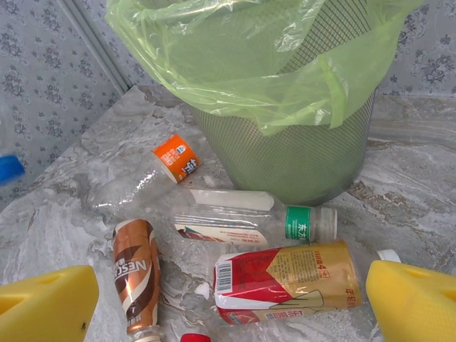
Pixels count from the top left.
**Question:** Say the brown bottle at x=136, y=274 is blown leftward. Does it drift toward the edge or the middle of the image?
**Answer:** the edge

**Question:** Sliding the brown bottle at x=136, y=274 straight sideways out of the frame, which way is the shorter trip, left or right?
**Answer:** left

**Question:** Should a hand pushing the orange-labelled bottle at x=174, y=159 toward the gripper rest on its left side, camera's view?
**Answer:** yes

**Question:** Is a rightward move in the image the correct choice for getting from the white-and-green labelled bottle at x=249, y=221 to the orange-labelled bottle at x=174, y=159?
**Answer:** no

